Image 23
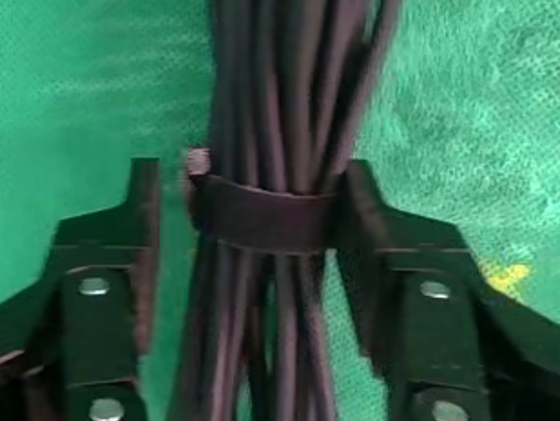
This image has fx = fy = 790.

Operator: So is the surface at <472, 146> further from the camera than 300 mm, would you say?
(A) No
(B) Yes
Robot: (A)
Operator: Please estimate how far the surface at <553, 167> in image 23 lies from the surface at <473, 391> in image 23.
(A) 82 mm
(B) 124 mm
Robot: (A)
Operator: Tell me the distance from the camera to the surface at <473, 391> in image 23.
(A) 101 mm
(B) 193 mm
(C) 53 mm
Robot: (A)
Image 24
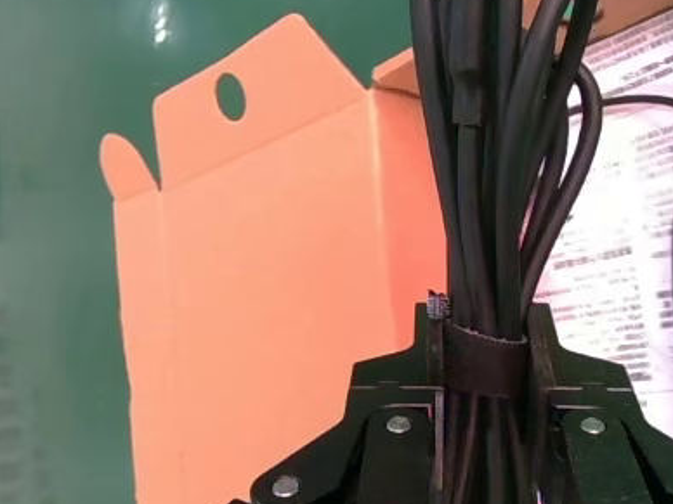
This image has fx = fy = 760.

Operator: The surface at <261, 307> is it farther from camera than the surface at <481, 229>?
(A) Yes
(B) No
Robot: (A)
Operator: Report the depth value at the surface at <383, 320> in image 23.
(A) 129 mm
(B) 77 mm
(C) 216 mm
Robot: (A)
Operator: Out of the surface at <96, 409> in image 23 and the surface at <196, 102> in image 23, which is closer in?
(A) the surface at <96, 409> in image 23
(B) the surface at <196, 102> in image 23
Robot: (A)
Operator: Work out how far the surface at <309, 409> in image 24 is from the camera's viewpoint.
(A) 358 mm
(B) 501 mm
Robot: (A)
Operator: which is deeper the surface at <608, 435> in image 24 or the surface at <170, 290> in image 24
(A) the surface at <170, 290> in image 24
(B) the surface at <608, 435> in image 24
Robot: (A)
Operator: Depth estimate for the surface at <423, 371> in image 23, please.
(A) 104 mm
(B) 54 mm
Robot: (A)
